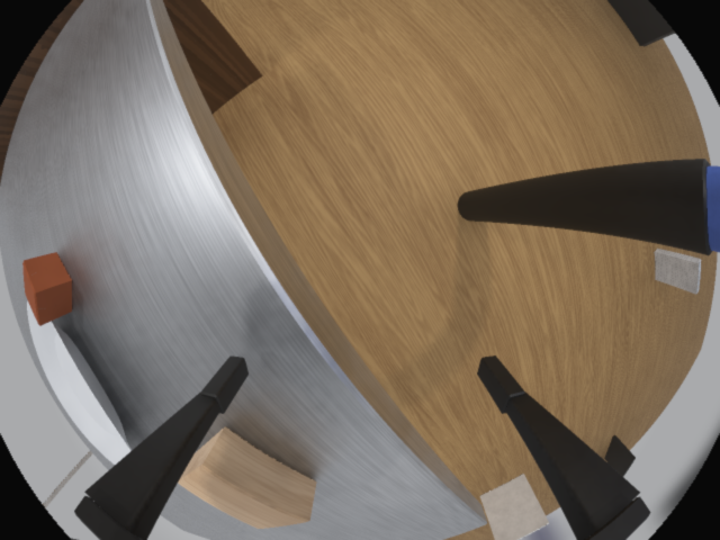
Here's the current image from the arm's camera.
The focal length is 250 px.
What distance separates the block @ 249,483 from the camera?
The camera is separated from the block @ 249,483 by 2.9 inches.
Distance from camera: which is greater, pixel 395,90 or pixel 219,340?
Of pixel 395,90 and pixel 219,340, the one farther from the camera is pixel 395,90.
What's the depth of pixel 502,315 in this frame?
In camera coordinates, pixel 502,315 has a depth of 29.0 inches.
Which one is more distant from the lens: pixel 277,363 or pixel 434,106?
Of pixel 277,363 and pixel 434,106, the more remote from the camera is pixel 434,106.
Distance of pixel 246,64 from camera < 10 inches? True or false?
False.
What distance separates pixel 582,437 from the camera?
The camera is separated from pixel 582,437 by 37.0 inches.
